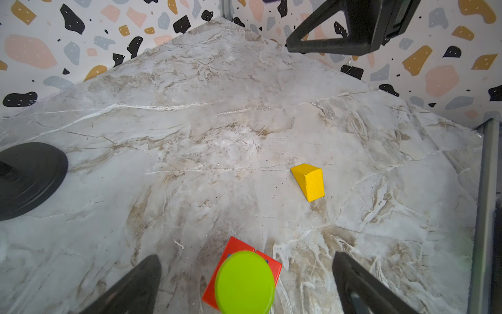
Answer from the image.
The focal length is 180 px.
Prompt: left/right distance from the fingertips to the round black stand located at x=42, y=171
I need it in inches.
Response: Left: 11.6 in.

Prompt: How far off are the gripper fingertips from the yellow block located at x=307, y=173? I need it in inches.
Response: About 7.2 in.

Prompt: Along the approach axis only, how far from the fingertips to the round black stand? I need it in inches.
Response: About 6.6 in.

